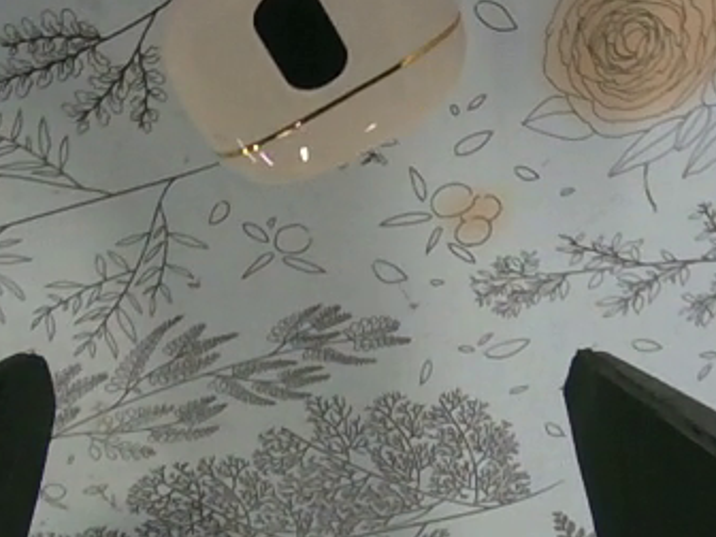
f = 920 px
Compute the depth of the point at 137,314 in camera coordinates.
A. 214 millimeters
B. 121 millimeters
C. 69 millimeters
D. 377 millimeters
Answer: A
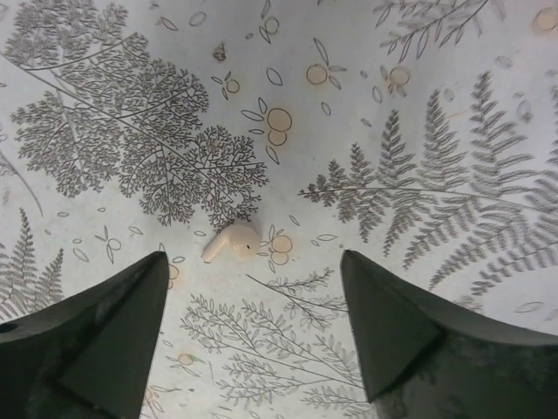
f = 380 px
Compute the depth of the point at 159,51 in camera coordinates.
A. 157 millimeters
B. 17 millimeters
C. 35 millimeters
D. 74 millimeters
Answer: A
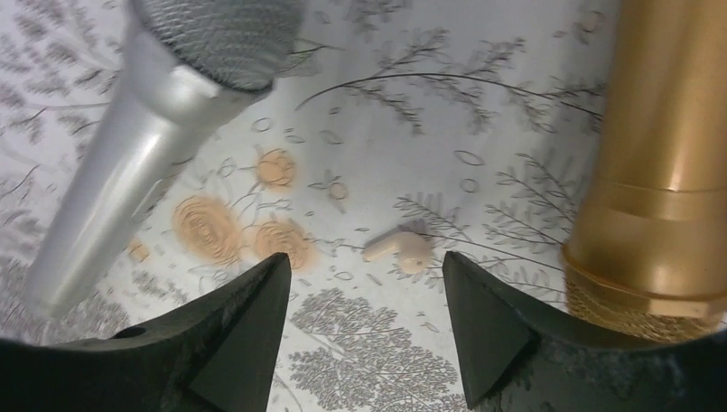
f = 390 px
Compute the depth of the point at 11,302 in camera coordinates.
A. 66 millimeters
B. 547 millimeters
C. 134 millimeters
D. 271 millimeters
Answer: D
